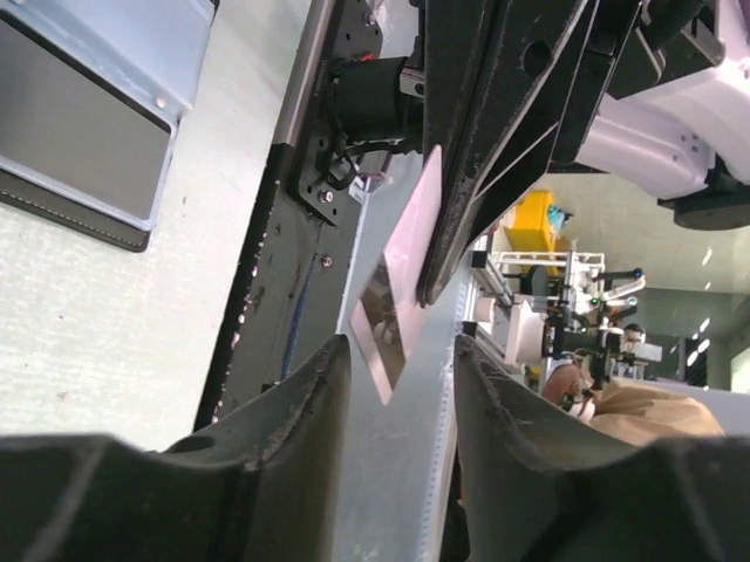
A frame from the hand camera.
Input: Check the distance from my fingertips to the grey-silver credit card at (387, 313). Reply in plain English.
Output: Measured at the fingertips, my distance to the grey-silver credit card at (387, 313) is 1.2cm.
